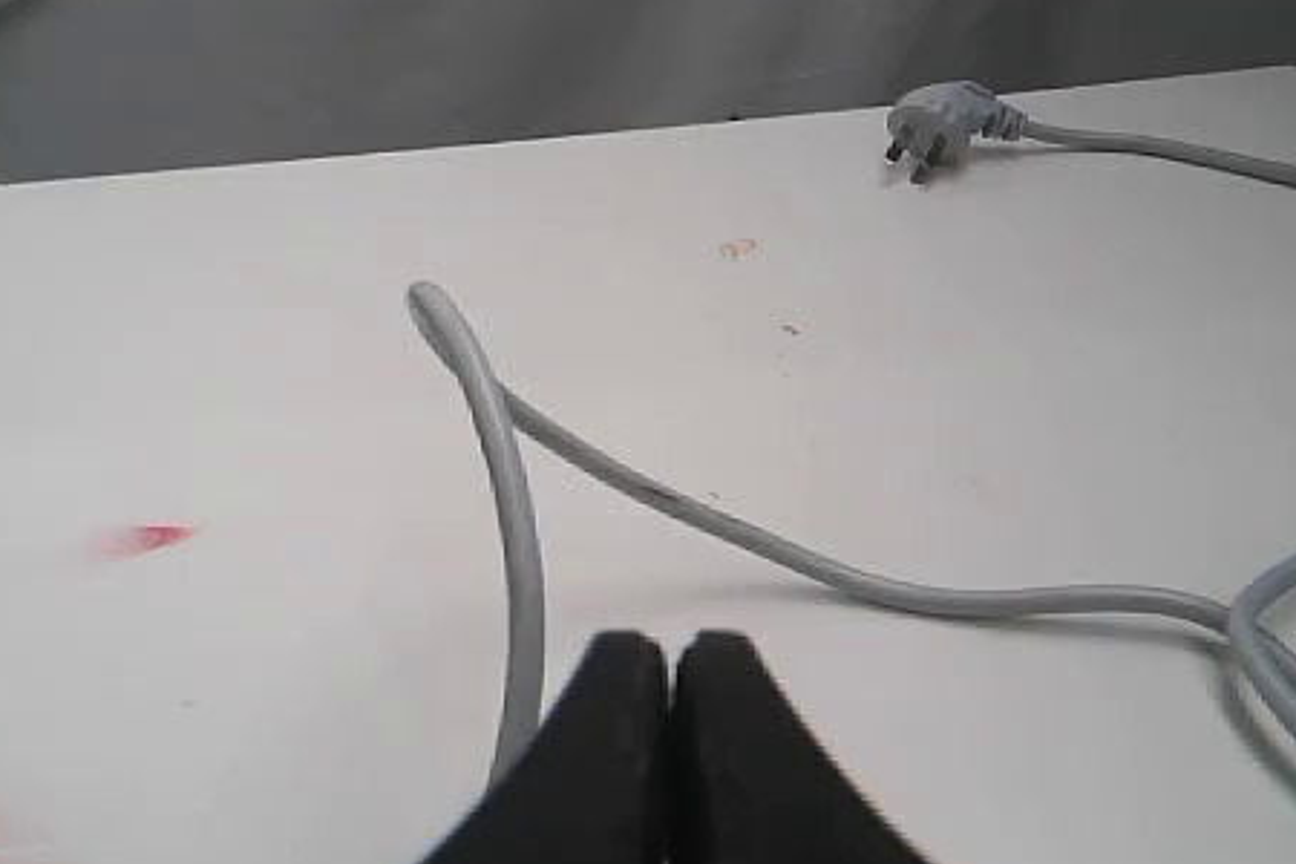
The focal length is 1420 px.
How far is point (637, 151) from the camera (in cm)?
66.3
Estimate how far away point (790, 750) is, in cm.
9.4
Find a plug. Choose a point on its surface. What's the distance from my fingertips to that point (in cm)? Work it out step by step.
Where the fingertips would meet: at (669, 804), depth ≈ 12.0 cm
Plug: at (940, 131), depth ≈ 60.3 cm
Forward = object depth - fingertip depth = 60.3 - 12.0 = 48.3 cm
Right of the fingertips ≈ 12.1 cm
Down from the fingertips ≈ -15.1 cm
Total distance = √(forward² + right² + down²) = √(48.3² + 12.1² + (-15.1)²) = 52.0 cm
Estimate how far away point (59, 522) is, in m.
0.46
